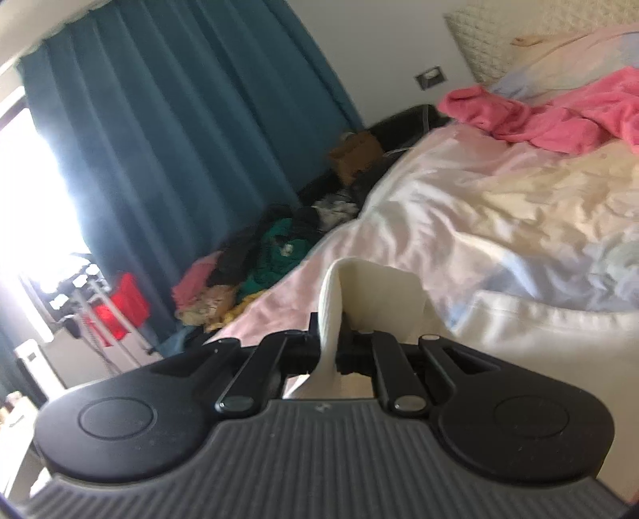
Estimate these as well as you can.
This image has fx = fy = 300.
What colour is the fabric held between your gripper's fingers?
White or cream

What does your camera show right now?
My black gripper is holding a piece of white fabric in a bedroom with an unmade bed, a pile of clothes and a long curtain beside a bright window.

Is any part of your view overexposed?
Yes, the window on the left

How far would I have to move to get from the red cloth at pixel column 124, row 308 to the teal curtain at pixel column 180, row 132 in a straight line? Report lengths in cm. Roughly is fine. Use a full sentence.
The segment joining the red cloth at pixel column 124, row 308 and the teal curtain at pixel column 180, row 132 has a length of 93 centimetres.

